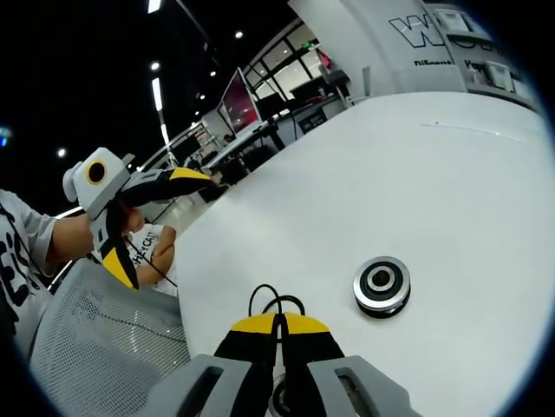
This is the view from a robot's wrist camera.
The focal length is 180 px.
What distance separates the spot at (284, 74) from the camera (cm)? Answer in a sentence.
In this image, the depth of the spot at (284, 74) is roughly 270.7 cm.
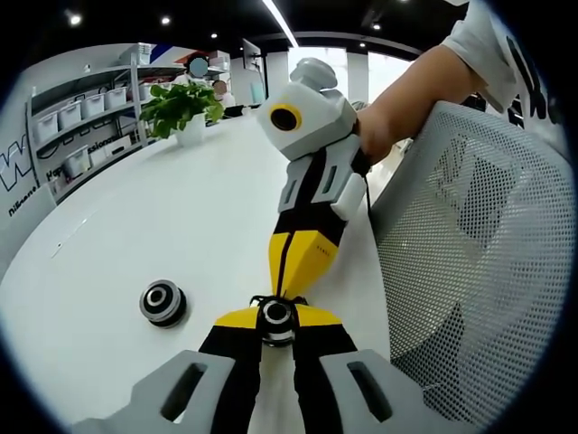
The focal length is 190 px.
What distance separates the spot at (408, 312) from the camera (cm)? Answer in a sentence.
In this image, the depth of the spot at (408, 312) is roughly 13.3 cm.
